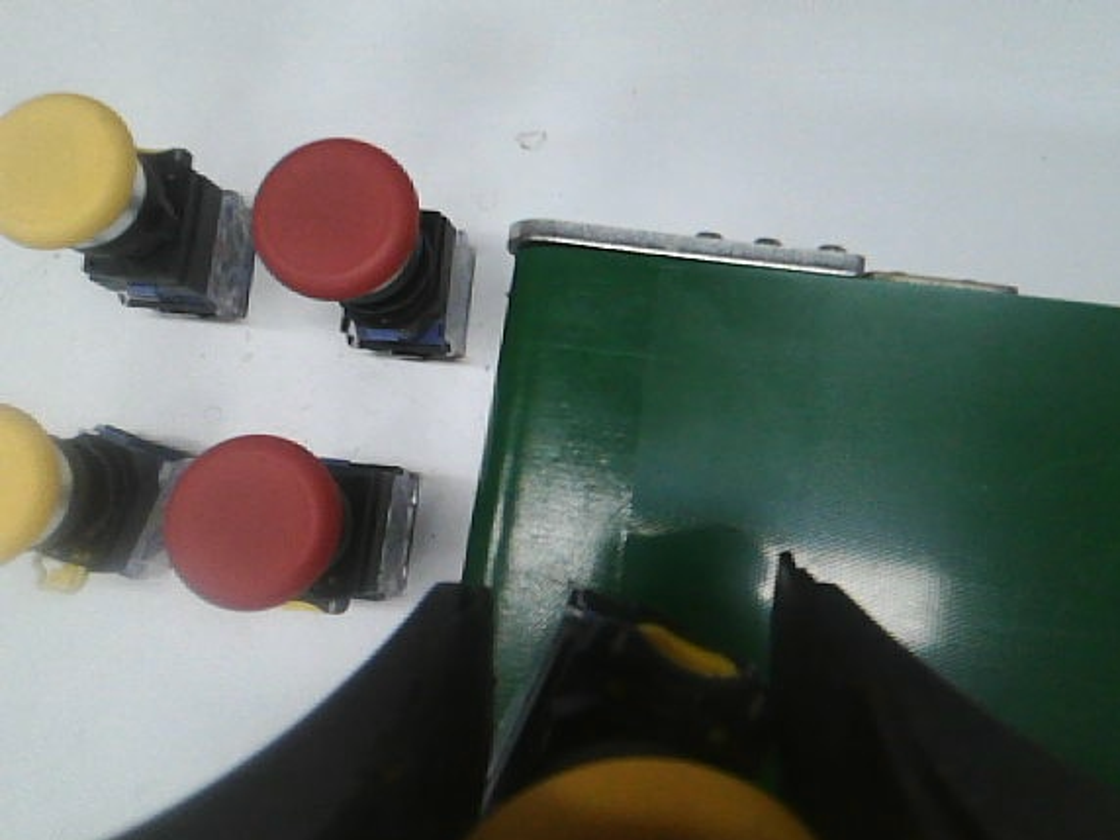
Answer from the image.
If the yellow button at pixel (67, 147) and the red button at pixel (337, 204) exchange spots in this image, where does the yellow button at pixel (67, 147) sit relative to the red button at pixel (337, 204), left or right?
right
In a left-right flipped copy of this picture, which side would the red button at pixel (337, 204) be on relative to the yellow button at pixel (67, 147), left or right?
left
